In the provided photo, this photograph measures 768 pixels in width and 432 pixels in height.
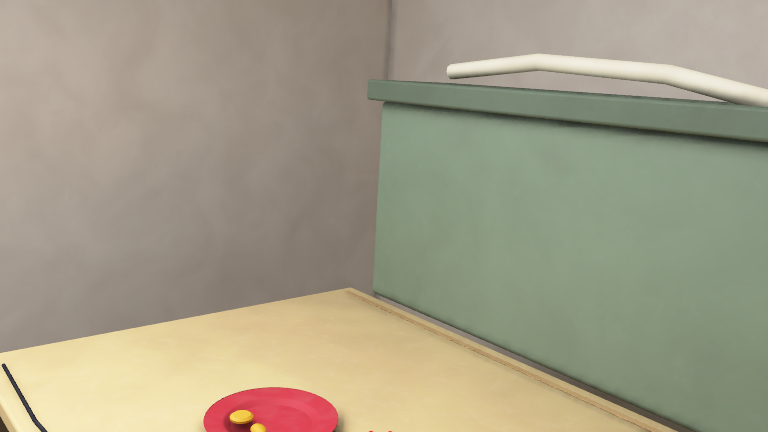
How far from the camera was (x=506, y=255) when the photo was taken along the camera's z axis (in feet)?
6.78

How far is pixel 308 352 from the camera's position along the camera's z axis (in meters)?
2.02

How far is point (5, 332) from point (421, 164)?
6.202 feet

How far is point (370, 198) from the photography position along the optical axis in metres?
4.01

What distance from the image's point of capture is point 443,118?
221.8 cm

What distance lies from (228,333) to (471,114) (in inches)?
38.83

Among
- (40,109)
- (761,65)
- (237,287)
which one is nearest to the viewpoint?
(761,65)

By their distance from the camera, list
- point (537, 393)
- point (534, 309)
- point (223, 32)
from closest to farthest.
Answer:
1. point (537, 393)
2. point (534, 309)
3. point (223, 32)

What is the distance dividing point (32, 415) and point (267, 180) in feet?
6.85

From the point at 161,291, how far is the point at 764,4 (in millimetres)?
2721

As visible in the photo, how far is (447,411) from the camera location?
1713 mm

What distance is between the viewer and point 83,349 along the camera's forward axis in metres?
1.95

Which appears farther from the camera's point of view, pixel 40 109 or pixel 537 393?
pixel 40 109

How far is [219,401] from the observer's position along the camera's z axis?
5.419 feet

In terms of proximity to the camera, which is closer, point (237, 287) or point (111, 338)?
point (111, 338)

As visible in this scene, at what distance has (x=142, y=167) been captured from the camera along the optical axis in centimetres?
313.2

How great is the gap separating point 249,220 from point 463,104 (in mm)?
1739

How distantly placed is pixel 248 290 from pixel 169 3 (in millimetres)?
1432

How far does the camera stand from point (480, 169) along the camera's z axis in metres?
2.12

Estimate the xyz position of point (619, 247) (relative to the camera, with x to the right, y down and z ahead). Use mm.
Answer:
(593, 79, 1777)

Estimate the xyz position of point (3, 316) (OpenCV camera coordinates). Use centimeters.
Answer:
(-155.4, 41.0, 288.1)

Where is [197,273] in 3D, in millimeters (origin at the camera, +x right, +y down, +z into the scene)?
(-900, 277, 3404)
